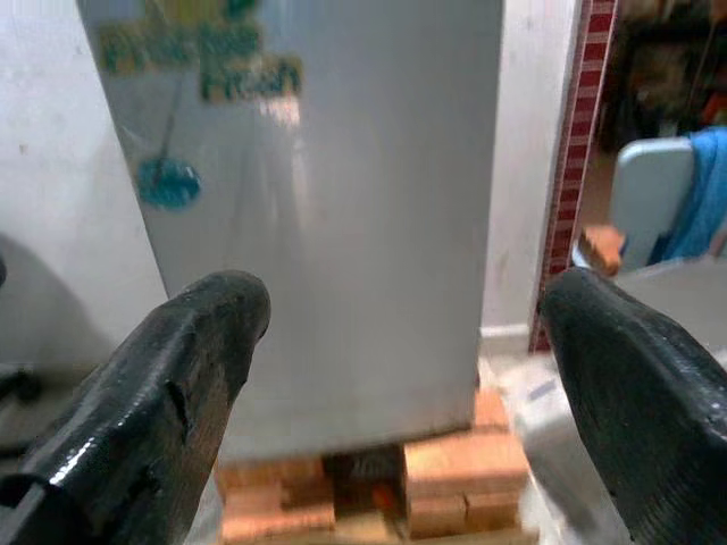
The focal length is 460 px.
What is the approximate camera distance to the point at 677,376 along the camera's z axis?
62mm

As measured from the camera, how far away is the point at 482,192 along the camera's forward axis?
0.60 m

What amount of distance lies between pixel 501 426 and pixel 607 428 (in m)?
0.81

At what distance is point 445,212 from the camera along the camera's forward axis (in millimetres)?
605

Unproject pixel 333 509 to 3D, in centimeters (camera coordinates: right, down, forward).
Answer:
(-5.1, 44.0, 83.5)

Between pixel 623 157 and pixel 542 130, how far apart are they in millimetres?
193

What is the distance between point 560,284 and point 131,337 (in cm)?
8.3

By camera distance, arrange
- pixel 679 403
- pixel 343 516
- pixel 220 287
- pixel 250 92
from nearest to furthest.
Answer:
pixel 679 403 → pixel 220 287 → pixel 250 92 → pixel 343 516

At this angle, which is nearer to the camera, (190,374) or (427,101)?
(190,374)

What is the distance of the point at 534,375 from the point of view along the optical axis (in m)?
1.17

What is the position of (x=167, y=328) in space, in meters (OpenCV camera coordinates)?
(-0.029, 0.009, 0.070)

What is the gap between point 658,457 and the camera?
2.52 inches

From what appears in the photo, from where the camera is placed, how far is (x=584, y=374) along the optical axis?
0.08 m

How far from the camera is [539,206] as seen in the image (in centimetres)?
105.3

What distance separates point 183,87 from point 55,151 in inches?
26.25

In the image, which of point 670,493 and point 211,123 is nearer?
point 670,493

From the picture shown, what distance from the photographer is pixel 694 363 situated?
64 millimetres

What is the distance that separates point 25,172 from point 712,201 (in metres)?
1.36

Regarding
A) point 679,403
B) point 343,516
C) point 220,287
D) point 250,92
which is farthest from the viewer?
point 343,516

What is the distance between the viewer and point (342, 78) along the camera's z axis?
0.50 m

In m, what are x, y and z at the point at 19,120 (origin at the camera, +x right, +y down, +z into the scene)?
(-0.696, -0.300, 0.935)

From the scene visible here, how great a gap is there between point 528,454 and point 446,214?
637 millimetres

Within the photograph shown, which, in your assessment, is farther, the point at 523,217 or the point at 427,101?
the point at 523,217
